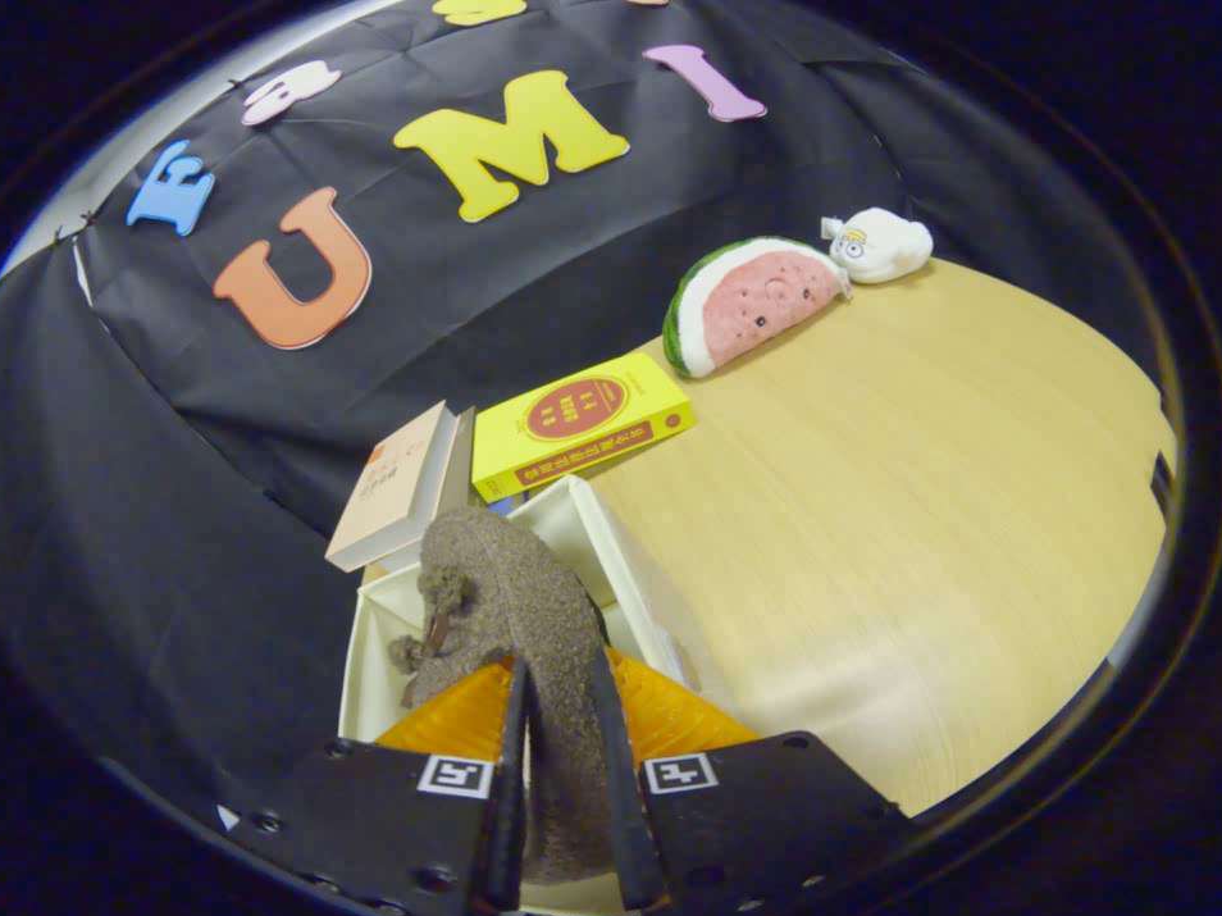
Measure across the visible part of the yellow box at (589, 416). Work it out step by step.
Physical size: about 26.7 cm
Endpoints: (472, 460), (675, 385)
Apparent size = sqrt((675 - 472)^2 + (460 - 385)^2) = 216 px
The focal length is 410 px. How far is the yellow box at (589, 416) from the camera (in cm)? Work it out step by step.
Distance = focal length * physical size / apparent size = 410 * 26.7 / 216 = 50.7 cm
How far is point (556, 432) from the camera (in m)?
0.48
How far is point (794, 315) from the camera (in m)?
0.47
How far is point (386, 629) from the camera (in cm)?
26.4
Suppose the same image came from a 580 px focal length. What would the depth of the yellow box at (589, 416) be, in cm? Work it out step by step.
Distance = focal length * physical size / apparent size = 580 * 26.7 / 216 = 71.7 cm
